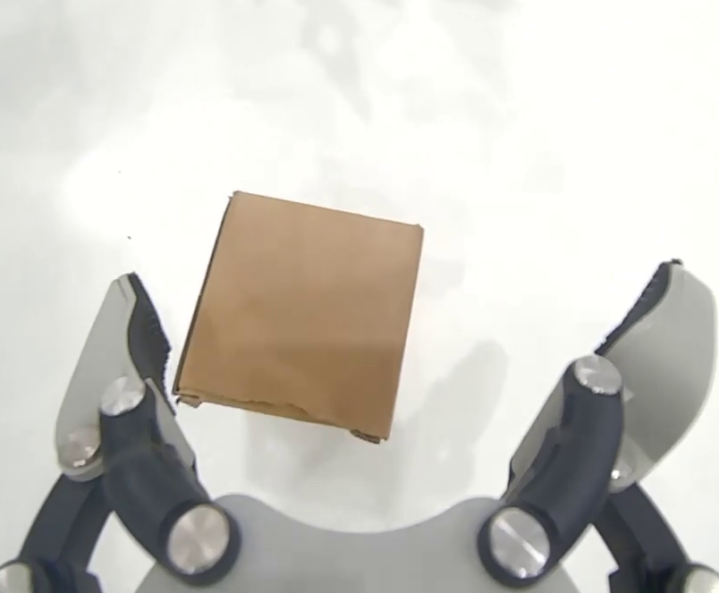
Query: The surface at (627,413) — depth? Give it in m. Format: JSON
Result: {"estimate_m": 0.074}
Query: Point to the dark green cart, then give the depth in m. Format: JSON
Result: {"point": null, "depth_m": null}
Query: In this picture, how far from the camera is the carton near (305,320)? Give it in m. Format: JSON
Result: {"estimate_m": 0.158}
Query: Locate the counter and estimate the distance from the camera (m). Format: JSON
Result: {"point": [537, 62], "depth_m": 0.245}
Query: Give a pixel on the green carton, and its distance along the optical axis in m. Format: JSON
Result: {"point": null, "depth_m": null}
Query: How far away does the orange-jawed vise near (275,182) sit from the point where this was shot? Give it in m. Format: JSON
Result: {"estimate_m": null}
